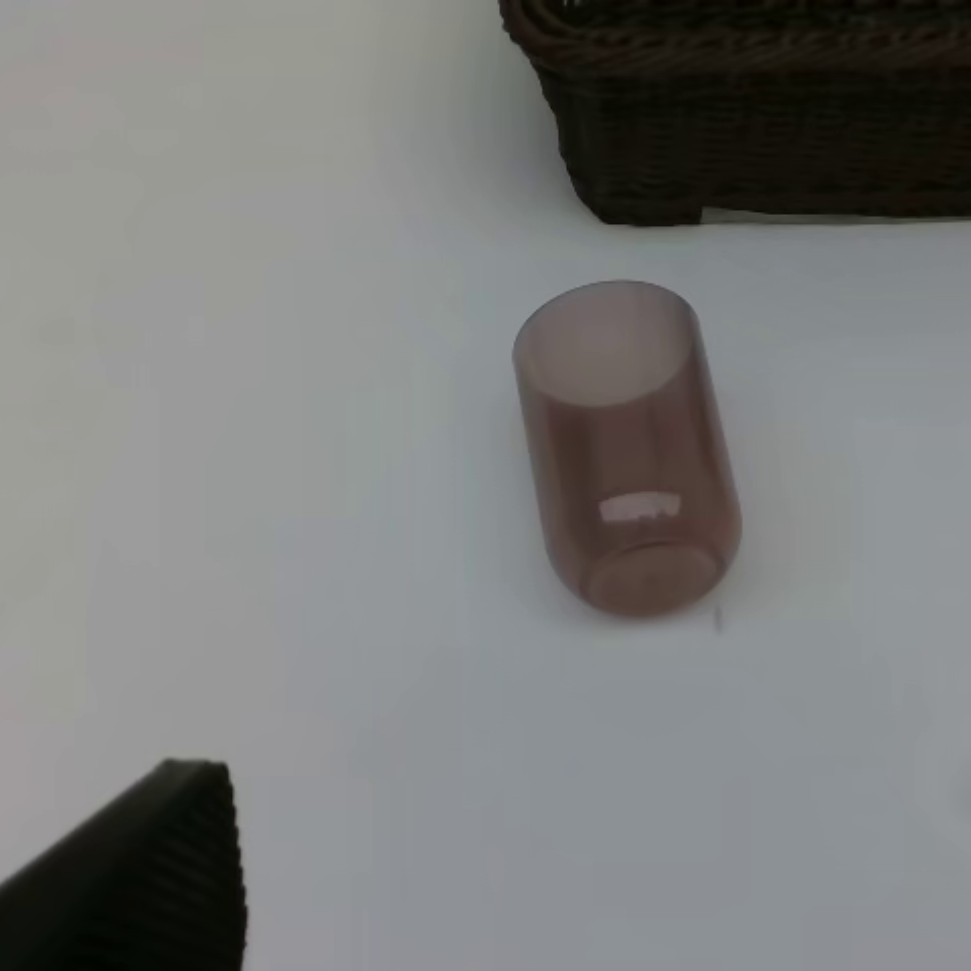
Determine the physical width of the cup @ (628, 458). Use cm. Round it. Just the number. 7
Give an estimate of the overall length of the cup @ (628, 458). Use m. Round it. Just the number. 0.12
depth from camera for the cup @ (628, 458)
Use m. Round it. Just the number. 0.40
